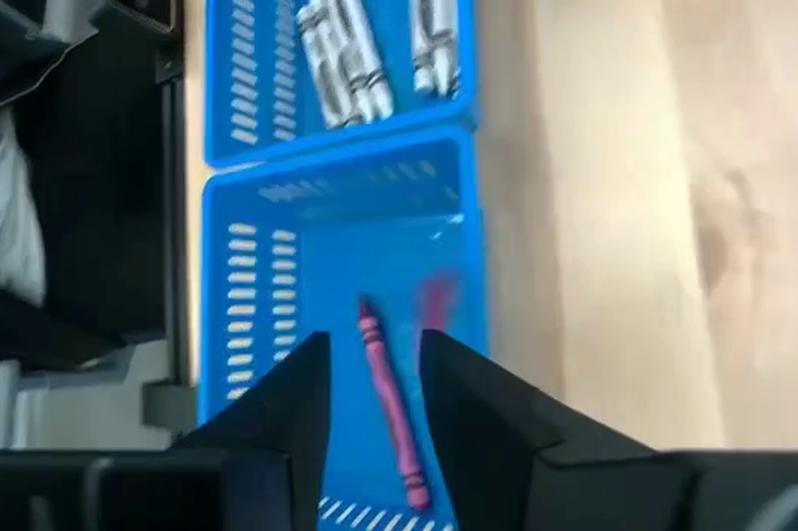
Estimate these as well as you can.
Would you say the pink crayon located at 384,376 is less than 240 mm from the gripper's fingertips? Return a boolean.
true

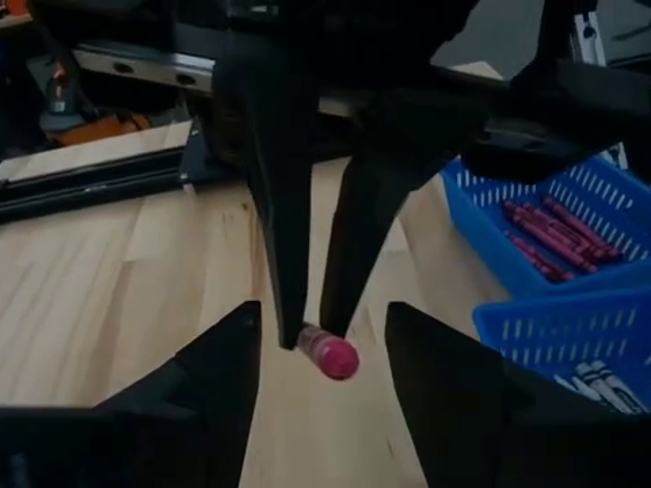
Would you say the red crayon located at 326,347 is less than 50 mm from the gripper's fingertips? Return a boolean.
true

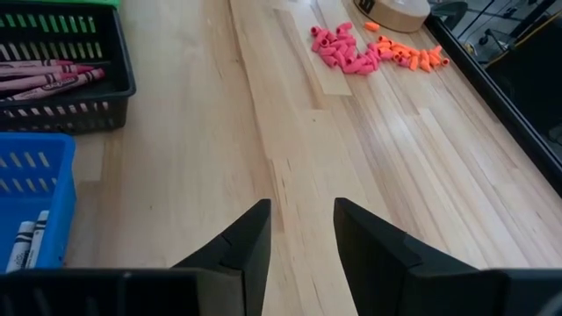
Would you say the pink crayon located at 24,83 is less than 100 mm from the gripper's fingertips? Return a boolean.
false

